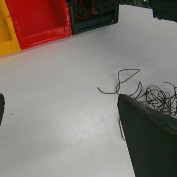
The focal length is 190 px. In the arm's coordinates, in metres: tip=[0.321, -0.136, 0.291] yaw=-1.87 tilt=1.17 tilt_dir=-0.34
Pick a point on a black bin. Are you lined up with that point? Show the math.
Black bin: at (96, 21)
Going straight down, the gripper lands at: (50, 120)
Error right in the picture ~ 0.100 m
Error up in the picture ~ 0.220 m
Picture right, in the arm's axes = (cos(yaw), sin(yaw)) = (cos(-1.87), sin(-1.87)) = (-0.295, -0.956)
Picture up, in the arm's axes = (-sin(yaw), cos(yaw)) = (0.956, -0.295)
Move = error right * picture right + error up * picture up = 0.100 * (-0.295, -0.956) + 0.220 * (0.956, -0.295) = (0.181, -0.161) m
New position = tip + move = (0.321, -0.136) + (0.181, -0.161) = (0.502, -0.297) m
Length of the move = sqrt(0.181**2 + (-0.161)**2) = 0.242 m
Lined up (within 0.02 m)? 0.242 >= 0.02, so no
